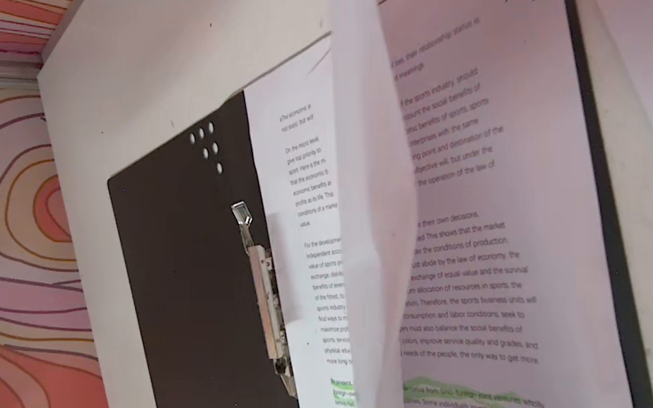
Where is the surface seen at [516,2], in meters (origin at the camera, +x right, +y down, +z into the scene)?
(0.079, -0.077, 0.193)

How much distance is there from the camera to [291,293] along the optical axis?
0.325 meters

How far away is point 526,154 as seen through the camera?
0.195 meters

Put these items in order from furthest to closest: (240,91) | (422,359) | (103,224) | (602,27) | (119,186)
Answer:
(103,224) > (119,186) > (240,91) > (422,359) > (602,27)

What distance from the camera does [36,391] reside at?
660mm

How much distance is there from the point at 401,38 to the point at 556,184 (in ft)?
0.336

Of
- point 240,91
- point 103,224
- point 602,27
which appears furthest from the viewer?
point 103,224

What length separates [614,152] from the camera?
17.2 centimetres

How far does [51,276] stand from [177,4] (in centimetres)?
46.9

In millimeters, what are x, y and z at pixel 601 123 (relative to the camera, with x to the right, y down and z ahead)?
(106, -29, 174)

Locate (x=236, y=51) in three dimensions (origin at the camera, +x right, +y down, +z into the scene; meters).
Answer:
(-0.061, -0.099, 0.344)

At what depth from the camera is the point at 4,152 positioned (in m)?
0.694

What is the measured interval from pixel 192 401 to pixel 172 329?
6.7 cm

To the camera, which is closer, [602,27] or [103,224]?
[602,27]

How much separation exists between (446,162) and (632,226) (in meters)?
0.085

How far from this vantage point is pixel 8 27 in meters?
0.634

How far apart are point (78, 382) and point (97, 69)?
416mm

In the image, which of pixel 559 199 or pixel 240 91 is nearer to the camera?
pixel 559 199

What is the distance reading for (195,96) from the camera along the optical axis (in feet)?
1.285

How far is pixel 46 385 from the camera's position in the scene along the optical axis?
67.0cm

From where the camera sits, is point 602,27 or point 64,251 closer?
point 602,27

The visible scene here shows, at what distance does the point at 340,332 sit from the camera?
0.293 meters

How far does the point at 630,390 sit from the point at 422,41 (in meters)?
0.169
